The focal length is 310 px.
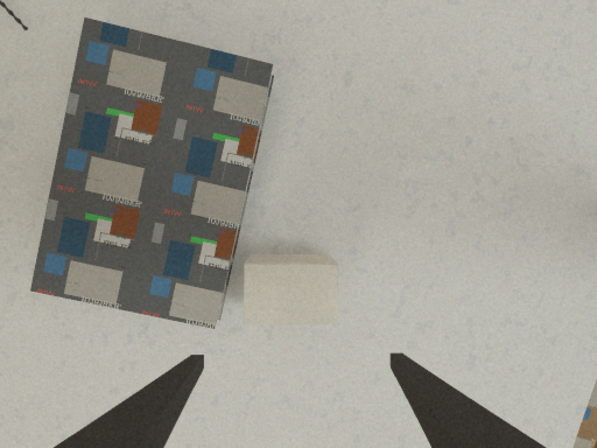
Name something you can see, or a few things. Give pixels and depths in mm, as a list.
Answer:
- book (152, 174): 221 mm

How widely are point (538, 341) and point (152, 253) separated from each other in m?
0.32

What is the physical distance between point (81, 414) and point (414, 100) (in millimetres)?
365

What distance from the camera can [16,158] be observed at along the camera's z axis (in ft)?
0.77

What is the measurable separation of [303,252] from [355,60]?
0.16 metres

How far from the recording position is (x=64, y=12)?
0.23m

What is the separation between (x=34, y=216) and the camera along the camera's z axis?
23.8cm

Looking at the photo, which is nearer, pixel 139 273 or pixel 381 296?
pixel 139 273

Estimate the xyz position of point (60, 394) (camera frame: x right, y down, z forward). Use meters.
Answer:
(-0.189, 0.136, 0.245)

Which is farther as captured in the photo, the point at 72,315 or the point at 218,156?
the point at 72,315

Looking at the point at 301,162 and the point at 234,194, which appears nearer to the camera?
the point at 234,194

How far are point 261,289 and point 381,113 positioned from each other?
16.4cm

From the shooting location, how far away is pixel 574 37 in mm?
248

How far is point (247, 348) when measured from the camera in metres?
0.25

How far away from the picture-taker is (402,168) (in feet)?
0.81

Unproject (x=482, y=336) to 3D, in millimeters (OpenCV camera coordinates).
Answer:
(153, 93, 256)

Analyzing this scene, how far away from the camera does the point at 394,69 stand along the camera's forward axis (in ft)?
0.80

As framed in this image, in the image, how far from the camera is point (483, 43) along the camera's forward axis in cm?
24.5
